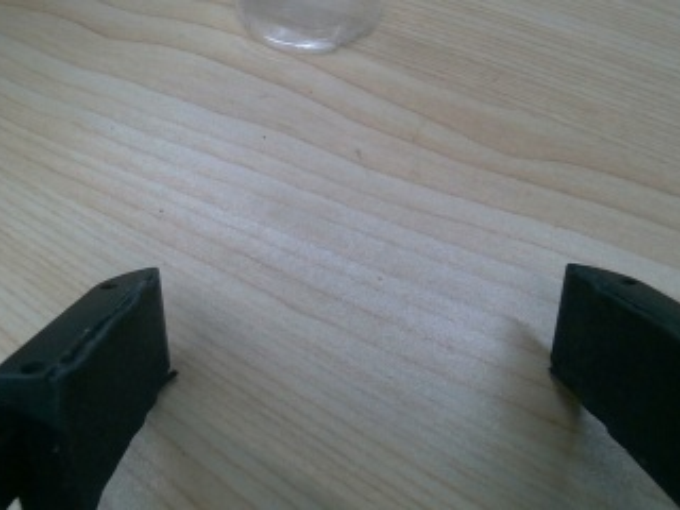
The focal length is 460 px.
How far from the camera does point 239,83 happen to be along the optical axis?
5.48 inches

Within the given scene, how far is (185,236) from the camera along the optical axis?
0.113 metres

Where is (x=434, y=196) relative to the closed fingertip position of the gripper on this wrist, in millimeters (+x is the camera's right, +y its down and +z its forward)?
(21, -22, 9)

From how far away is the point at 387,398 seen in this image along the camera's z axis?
0.097 m

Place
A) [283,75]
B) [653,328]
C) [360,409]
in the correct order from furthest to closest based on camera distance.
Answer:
[283,75] > [360,409] > [653,328]

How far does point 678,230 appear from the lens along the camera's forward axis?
12.0 cm

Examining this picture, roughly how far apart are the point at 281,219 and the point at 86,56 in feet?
0.295

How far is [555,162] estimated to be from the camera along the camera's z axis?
0.423 ft

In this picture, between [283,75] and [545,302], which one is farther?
[283,75]

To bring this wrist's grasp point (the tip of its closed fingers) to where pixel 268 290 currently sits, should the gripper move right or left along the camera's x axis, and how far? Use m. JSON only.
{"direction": "left", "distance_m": 0.021}

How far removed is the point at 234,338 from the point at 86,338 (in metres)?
0.043

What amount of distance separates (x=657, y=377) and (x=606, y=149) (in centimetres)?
8.6

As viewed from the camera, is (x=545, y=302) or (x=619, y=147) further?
(x=619, y=147)

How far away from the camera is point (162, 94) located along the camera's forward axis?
136mm

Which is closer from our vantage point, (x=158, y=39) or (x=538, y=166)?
(x=538, y=166)

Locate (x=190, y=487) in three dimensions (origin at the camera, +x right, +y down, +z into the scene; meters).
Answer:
(-0.029, 0.045, 0.087)

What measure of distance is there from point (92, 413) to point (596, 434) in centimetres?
9.3

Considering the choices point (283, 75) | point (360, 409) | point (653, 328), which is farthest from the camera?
point (283, 75)

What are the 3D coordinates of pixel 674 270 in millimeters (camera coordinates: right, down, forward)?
(80, 4, 114)

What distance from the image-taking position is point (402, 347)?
0.334 feet

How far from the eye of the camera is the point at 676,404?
0.207 feet

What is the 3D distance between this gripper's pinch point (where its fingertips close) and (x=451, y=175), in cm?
4.0

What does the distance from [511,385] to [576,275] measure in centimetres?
3.1

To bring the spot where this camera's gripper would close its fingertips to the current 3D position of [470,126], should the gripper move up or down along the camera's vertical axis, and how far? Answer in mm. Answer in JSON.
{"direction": "up", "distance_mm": 43}

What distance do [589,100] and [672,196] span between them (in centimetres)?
3.7

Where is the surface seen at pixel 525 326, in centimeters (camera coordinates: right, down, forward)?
(4.2, 1.6, 10.6)

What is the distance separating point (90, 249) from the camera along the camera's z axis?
11.0cm
